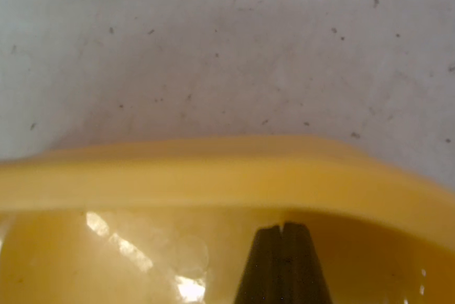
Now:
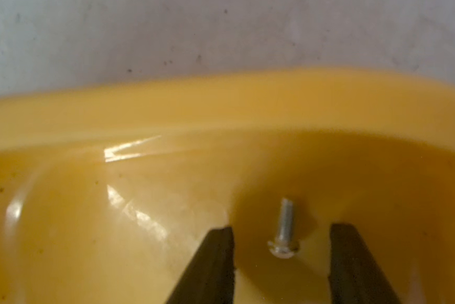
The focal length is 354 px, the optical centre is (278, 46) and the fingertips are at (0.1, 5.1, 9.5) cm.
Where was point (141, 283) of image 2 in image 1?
out of view
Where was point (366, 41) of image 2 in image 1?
[345, 91]
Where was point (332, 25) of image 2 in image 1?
[315, 74]
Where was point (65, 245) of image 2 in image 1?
[46, 275]
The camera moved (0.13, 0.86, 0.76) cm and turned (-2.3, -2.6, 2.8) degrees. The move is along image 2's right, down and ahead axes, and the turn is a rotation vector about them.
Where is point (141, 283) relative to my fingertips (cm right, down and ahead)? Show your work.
Match in image 1: out of view, so can't triangulate
Depth by eye ≈ 10.8 cm
Right of the camera ≈ -4.2 cm
Down from the camera ≈ 6.7 cm
From the fingertips = (right, down, depth) − fingertips = (-4.2, 6.7, 10.8) − (0.1, 5.1, 9.5) = (-4.3, 1.6, 1.3) cm
Would the fingertips close on that exact spot? no
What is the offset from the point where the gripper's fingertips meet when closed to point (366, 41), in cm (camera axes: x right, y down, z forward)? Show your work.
Match in image 1: (345, 91)
Lens distortion: small, but non-square pixels can throw off triangulation
Depth by eye ≈ 10.0 cm
Right of the camera = (x − centre x) × depth / focal length = (366 − 278) × 10.0 / 354 = 2.5 cm
Down from the camera = (y − centre y) × depth / focal length = (41 − 46) × 10.0 / 354 = -0.1 cm
From the fingertips = (right, down, depth) − fingertips = (2.5, -0.1, 10.0) − (0.1, 5.1, 9.5) = (2.4, -5.2, 0.5) cm
Would the fingertips close on that exact spot? no
